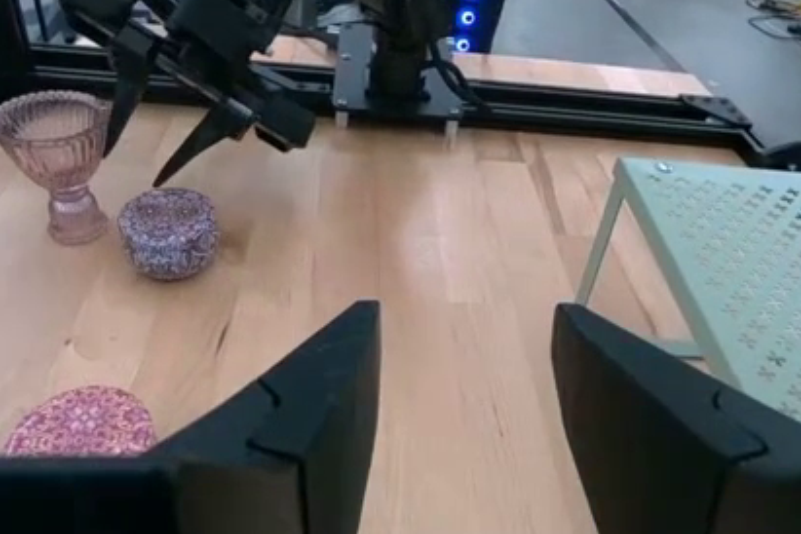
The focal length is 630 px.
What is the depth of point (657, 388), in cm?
7.3
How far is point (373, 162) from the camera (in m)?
0.57
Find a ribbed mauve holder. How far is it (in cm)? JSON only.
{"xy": [47, 125], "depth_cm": 41.4}
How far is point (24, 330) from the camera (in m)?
0.37
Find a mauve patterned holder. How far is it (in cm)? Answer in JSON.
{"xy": [168, 225], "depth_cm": 40.7}
